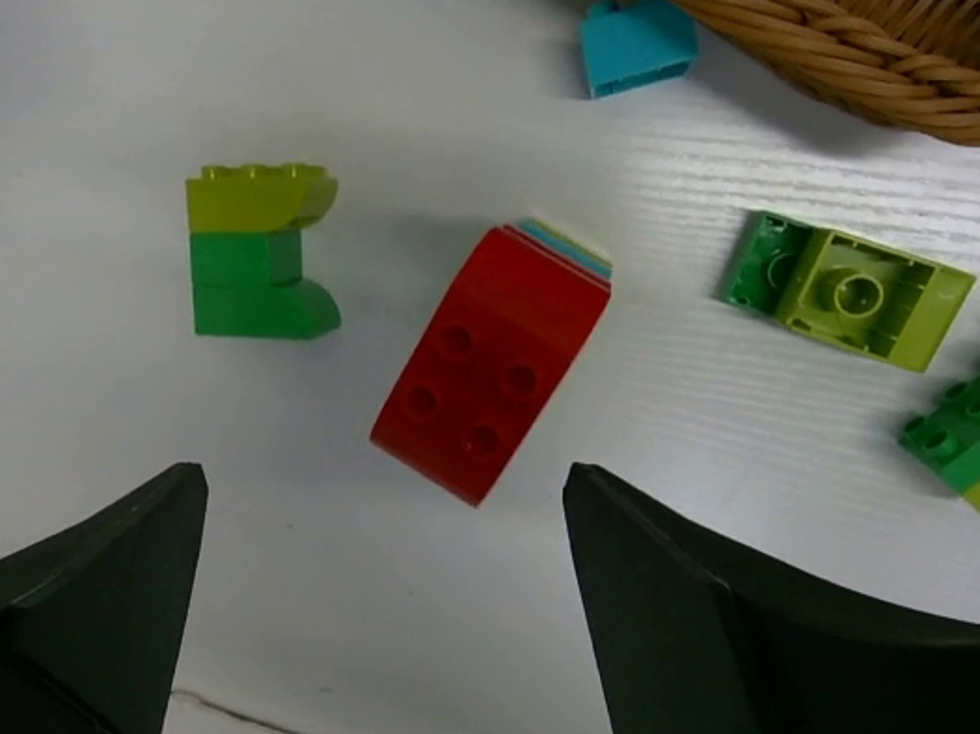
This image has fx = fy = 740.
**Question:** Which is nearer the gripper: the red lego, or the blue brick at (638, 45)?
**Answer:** The red lego.

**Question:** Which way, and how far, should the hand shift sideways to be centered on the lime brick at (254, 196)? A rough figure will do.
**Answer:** Left 0.05 metres.

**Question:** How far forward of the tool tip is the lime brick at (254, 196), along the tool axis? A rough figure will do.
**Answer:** Around 0.13 metres.

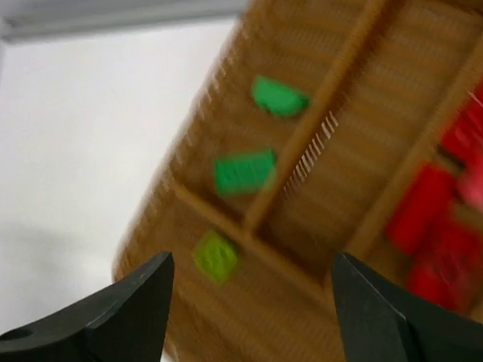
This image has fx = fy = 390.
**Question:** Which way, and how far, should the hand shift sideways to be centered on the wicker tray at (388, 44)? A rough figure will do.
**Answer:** Right 0.12 metres.

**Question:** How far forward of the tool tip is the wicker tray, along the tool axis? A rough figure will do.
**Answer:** Around 0.24 metres.

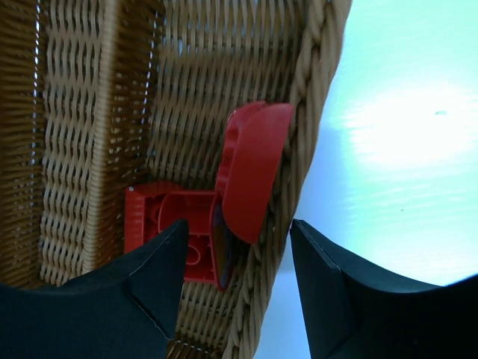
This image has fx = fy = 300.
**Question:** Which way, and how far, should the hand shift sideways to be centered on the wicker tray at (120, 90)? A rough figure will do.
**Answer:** Left 0.06 metres.

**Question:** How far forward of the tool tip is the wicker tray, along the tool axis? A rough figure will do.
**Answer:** Around 0.06 metres.

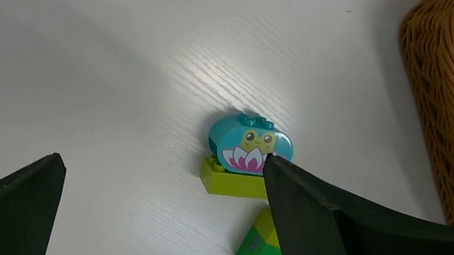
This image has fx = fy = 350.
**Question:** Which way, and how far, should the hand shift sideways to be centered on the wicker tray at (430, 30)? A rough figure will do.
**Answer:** Right 0.20 metres.

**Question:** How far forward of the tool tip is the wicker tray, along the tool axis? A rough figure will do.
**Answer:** Around 0.14 metres.

